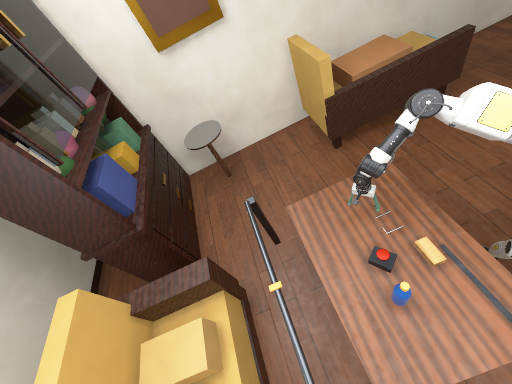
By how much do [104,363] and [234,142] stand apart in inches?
99.74

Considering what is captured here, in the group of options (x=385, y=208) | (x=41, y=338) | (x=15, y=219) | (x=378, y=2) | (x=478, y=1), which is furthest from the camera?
(x=478, y=1)

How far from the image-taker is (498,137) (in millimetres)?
797

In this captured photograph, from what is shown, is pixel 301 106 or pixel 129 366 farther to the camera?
pixel 301 106

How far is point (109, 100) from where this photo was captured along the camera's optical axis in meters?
2.343

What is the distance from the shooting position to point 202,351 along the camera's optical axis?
123.8 cm

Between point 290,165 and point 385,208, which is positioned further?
point 290,165

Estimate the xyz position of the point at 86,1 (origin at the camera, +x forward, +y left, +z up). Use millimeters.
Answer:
(1856, 1329, 1493)

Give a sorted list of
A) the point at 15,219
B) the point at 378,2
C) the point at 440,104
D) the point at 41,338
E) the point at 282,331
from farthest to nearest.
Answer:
the point at 378,2, the point at 41,338, the point at 282,331, the point at 15,219, the point at 440,104

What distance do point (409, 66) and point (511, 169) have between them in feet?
3.907

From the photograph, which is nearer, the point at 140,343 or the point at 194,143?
the point at 140,343

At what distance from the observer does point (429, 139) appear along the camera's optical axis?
2.347m

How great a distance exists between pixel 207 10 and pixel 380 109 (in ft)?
6.092

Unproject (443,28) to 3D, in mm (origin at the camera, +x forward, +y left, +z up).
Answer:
(2860, -2265, 1975)

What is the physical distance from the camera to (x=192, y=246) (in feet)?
7.692

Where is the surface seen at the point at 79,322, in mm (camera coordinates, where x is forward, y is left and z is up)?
(1178, 878, -649)

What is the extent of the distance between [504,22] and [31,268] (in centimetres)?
591.0

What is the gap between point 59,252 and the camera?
2.458 metres

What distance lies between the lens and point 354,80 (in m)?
2.250

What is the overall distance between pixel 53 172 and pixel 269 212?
5.789ft

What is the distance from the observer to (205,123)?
8.629 feet

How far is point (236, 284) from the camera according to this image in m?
1.852

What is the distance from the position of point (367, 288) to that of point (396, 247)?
25.1 centimetres
